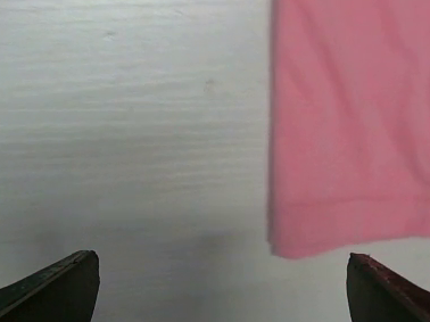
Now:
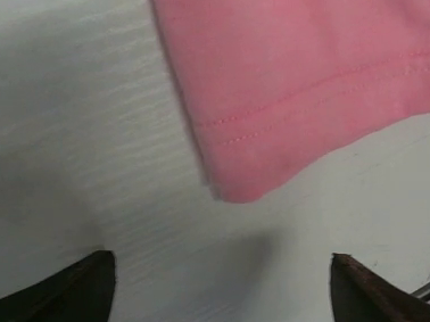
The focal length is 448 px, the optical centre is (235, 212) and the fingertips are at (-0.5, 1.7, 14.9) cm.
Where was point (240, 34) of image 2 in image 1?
[314, 158]
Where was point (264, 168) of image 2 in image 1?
[309, 241]
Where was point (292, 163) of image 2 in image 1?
[327, 243]
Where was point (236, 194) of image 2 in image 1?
[287, 252]
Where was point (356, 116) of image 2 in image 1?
[373, 225]
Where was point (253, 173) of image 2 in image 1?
[301, 242]
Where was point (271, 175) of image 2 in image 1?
[312, 247]
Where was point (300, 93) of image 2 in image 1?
[341, 202]
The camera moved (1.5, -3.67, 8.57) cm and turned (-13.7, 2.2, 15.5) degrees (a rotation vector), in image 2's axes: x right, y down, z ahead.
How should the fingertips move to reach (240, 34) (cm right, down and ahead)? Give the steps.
Match in image 1: (314, 158)
Lens distortion: small
With the camera's turn undone = (314, 158) rotated by (13.7, -2.2, -15.5) degrees = (268, 27)
Disparity in x = 268 - 240 = 28 px
Pixels from centre = 268 - 235 = 33 px
Depth = (focal length * move right - pixels from centre * move ahead) / disparity = (448 * 1.5 - 33 * 8.57) / 28 = (672 - 282.81) / 28 = 389.19 / 28 = 13.9 cm
Right of the camera = (x - centre x) * depth / focal length = (240 - 235) * 13.9 / 448 = 0.2 cm
Down from the camera = (y - centre y) * depth / focal length = (34 - 212) * 13.9 / 448 = -5.5 cm
From the fingertips = (right, down, depth) - fingertips = (0.2, -5.5, 13.9) - (-0.5, 1.7, 14.9) = (0.7, -7.2, -1.0) cm
Would closing now pinch that exact spot? no
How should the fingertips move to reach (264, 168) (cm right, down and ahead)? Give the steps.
Match in image 1: (309, 241)
Lens distortion: small
With the camera's turn undone = (309, 241) rotated by (13.7, -2.2, -15.5) degrees = (283, 116)
Disparity in y = 116 - 168 = -52 px
Pixels from centre = 116 - 212 = -96 px
Depth = (focal length * move down - pixels from centre * move ahead) / disparity = (448 * (-3.67) - (-96) * 8.57) / (-52) = (-1644.16 - (-822.72)) / (-52) = -821.44 / (-52) = 15.8 cm
Right of the camera = (x - centre x) * depth / focal length = (264 - 235) * 15.8 / 448 = 1.0 cm
Down from the camera = (y - centre y) * depth / focal length = (168 - 212) * 15.8 / 448 = -1.6 cm
From the fingertips = (right, down, depth) - fingertips = (1.0, -1.6, 15.8) - (-0.5, 1.7, 14.9) = (1.5, -3.3, 0.9) cm
Would closing now pinch that exact spot? no
